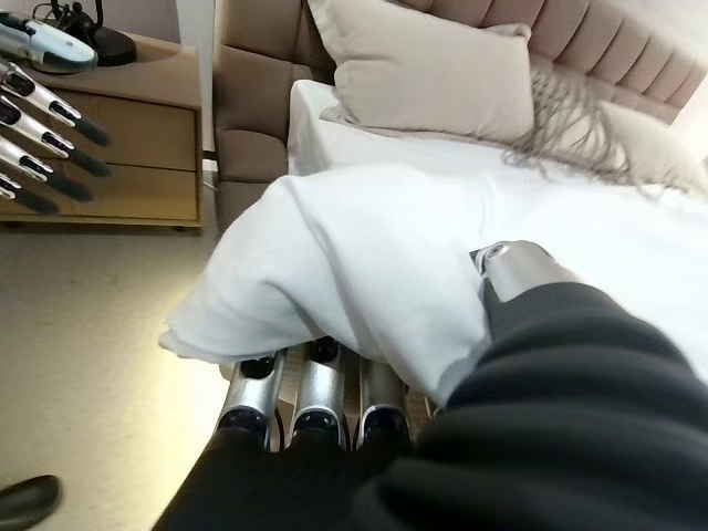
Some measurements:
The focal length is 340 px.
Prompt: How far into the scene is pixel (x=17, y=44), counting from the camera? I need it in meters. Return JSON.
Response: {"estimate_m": 0.143}

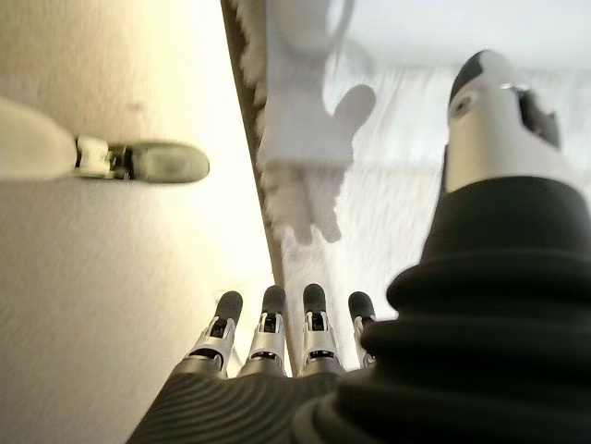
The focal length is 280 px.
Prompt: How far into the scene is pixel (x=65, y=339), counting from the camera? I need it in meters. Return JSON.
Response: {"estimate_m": 0.443}

